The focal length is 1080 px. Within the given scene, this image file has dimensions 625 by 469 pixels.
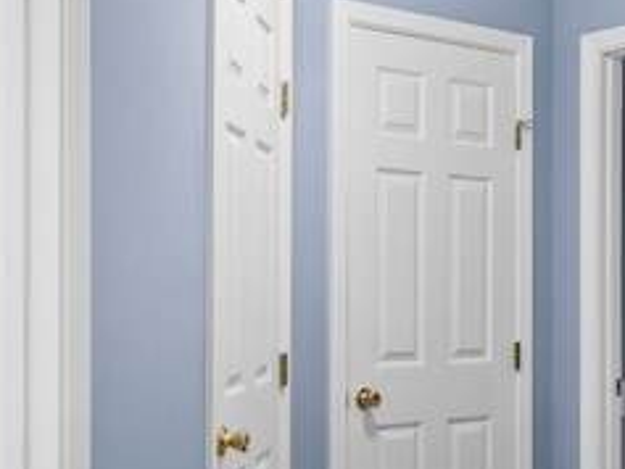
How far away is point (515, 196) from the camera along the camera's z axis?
374 centimetres

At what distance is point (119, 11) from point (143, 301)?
1.65 feet

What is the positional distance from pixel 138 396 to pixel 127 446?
3.7 inches

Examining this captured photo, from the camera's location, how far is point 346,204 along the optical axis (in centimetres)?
335

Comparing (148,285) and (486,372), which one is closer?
(148,285)

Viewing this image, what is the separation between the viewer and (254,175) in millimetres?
2795

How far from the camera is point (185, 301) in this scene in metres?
2.16

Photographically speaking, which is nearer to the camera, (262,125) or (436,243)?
(262,125)

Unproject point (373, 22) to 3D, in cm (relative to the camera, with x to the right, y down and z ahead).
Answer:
(19, -67, 342)

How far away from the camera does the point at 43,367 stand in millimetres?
1574

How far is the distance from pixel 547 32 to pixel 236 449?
6.99ft

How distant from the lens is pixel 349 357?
3342 millimetres

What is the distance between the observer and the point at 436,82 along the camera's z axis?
3570 millimetres

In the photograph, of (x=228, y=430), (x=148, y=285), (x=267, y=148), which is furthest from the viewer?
(x=267, y=148)

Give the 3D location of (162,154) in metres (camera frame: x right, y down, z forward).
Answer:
(-0.28, -0.15, 2.04)

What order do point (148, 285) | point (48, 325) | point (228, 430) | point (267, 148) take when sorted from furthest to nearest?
point (267, 148) > point (228, 430) > point (148, 285) > point (48, 325)

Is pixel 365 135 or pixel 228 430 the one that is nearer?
pixel 228 430

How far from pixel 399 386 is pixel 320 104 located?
935 millimetres

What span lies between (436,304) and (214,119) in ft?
4.63

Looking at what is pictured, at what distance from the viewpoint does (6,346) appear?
1576 millimetres

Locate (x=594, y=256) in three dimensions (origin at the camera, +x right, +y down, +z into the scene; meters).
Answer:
(0.99, 0.08, 3.72)

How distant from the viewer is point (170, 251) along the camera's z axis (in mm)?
2075

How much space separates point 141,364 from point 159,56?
58 centimetres
